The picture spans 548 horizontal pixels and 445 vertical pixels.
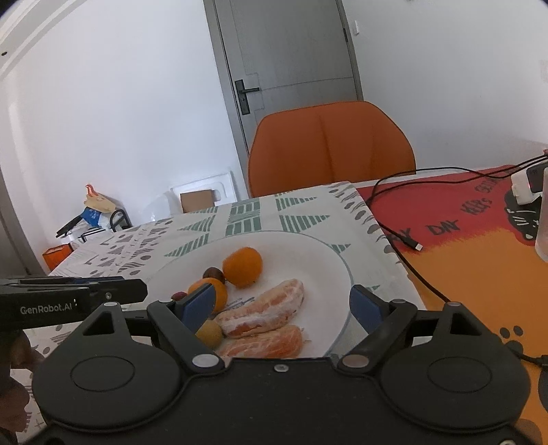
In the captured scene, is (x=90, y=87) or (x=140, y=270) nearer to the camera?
(x=140, y=270)

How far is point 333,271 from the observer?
0.22 m

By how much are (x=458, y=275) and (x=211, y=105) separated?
166.7cm

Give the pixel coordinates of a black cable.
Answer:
(410,242)

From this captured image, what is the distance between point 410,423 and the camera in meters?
0.03

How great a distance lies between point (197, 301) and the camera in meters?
0.11

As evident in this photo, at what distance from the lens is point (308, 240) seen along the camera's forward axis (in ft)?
0.85

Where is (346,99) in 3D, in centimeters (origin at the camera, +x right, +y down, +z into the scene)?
(42.8, -84.5, 150.6)

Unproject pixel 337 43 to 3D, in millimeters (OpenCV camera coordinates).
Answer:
(366, -1205, 1335)

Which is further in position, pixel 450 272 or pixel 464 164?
pixel 464 164

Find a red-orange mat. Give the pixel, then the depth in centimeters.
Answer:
(462, 233), 27.6 centimeters

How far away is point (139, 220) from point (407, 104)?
1.98 m

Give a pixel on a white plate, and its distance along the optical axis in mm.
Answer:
(319, 250), 246 mm

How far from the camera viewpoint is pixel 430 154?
94.1 cm

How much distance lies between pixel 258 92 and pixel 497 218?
1540 millimetres

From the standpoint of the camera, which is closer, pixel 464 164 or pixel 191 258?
pixel 191 258

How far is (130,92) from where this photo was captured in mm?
1400

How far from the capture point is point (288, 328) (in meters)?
0.19

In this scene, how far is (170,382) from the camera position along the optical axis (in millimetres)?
45

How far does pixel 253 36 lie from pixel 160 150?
100.7 cm
